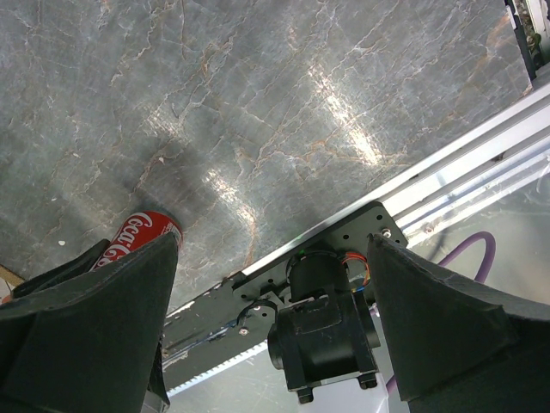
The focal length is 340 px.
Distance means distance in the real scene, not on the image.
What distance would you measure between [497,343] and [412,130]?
278 millimetres

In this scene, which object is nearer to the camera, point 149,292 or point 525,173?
point 149,292

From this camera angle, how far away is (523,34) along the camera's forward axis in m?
0.278

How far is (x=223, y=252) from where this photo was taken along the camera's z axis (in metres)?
0.376

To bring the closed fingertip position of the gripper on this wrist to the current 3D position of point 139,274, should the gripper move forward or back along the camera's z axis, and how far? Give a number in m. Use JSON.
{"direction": "back", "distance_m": 0.040}

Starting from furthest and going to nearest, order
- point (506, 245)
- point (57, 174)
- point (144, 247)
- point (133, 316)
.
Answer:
point (506, 245) > point (57, 174) > point (144, 247) > point (133, 316)

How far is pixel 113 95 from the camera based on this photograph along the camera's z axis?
28.6 centimetres

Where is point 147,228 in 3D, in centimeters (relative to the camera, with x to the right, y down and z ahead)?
(-12.0, 2.0, 31.6)

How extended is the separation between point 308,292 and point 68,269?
0.671 ft

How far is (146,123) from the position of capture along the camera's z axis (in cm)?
29.9

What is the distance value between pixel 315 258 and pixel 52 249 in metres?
0.289

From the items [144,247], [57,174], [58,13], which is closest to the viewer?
[144,247]

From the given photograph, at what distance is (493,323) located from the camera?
63 millimetres

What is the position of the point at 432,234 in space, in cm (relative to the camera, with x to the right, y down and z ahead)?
(17.3, 2.9, 36.6)

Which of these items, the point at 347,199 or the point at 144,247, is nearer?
the point at 144,247

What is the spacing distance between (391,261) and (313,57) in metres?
0.212

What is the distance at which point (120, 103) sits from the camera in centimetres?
29.0

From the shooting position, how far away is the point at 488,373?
6.6cm

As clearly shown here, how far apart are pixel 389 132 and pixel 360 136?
0.089 feet

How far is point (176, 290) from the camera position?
0.403 m

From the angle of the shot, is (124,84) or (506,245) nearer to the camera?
(124,84)

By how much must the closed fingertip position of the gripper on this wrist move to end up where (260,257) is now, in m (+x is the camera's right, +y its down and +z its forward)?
(-0.014, 0.040, 0.231)

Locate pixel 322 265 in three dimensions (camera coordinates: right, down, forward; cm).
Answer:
(4.9, 5.9, 34.4)

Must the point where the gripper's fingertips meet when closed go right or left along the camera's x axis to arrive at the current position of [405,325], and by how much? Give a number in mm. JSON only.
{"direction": "right", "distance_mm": 43}

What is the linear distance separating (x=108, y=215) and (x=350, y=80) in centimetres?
27.2

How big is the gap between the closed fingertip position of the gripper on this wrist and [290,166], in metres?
0.185

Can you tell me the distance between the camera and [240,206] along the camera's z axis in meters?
0.346
